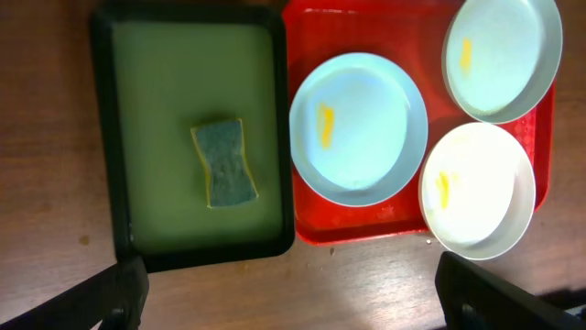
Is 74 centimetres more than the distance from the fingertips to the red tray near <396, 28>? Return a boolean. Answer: true
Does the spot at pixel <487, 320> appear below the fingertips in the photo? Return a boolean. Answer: true
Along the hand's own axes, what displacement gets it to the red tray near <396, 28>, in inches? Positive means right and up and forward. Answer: 5.3, 2.5, 14.3
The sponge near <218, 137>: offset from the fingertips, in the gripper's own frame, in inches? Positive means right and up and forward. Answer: -3.3, -1.7, 9.3
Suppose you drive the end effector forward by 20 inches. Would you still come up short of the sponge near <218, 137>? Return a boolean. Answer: false
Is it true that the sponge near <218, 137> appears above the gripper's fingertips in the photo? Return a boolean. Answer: true
